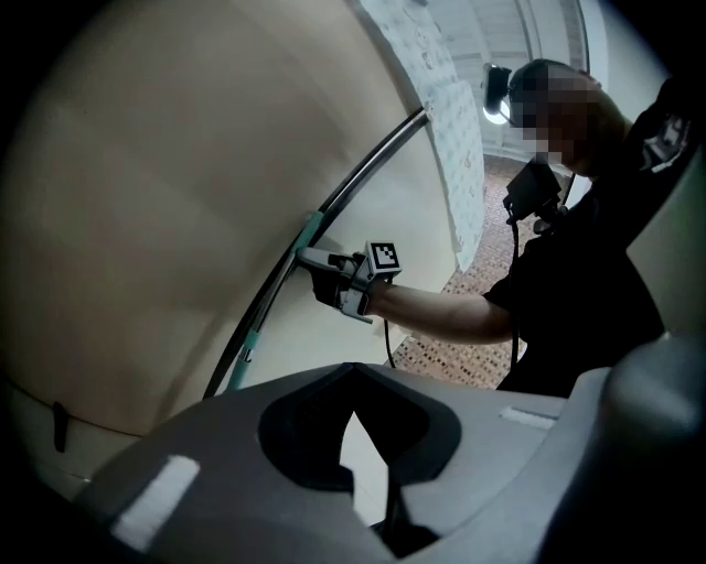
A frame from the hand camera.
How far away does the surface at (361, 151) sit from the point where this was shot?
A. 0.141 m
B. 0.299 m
B
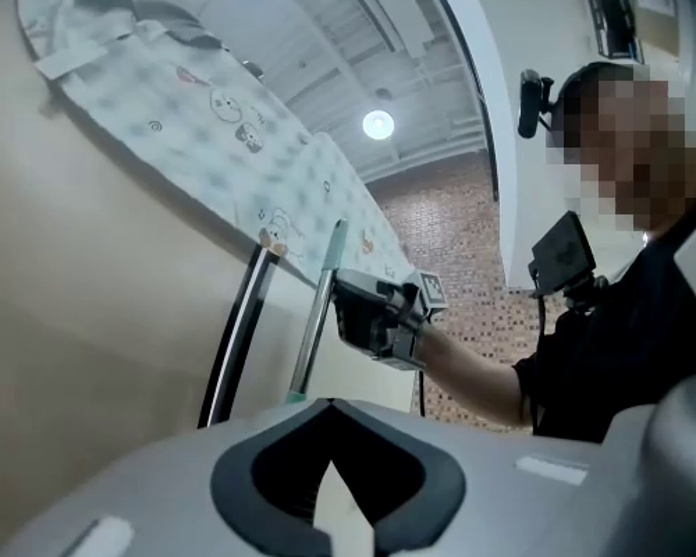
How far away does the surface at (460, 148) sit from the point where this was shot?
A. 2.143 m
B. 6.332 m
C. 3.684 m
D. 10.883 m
C
